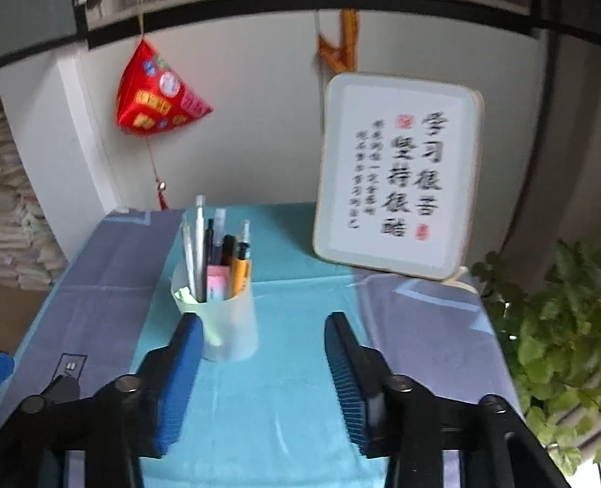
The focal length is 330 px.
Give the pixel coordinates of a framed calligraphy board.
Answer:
[397,176]

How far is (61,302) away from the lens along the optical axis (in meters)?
0.368

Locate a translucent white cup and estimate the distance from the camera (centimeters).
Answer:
[229, 318], 27.6 centimeters

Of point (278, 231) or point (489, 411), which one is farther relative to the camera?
point (278, 231)

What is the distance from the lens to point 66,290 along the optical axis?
15.25 inches

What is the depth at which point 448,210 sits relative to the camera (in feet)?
1.212

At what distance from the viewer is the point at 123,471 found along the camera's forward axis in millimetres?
45

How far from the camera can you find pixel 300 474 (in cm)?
22.6

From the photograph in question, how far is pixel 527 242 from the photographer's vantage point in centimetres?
77.5

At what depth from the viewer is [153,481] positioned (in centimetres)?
21.0

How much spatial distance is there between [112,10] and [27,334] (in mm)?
706

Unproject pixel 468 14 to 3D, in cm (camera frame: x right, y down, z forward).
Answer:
(36.4, -46.6, 50.2)

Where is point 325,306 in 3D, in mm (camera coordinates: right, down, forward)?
(29, 71, 372)

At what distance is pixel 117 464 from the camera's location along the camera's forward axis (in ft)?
0.153

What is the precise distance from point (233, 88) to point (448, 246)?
0.497 metres

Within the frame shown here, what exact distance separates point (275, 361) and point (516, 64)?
0.753m

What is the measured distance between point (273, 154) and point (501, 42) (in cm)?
57.6

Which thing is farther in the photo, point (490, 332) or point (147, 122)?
point (147, 122)

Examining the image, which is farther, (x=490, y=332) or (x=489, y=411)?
(x=490, y=332)
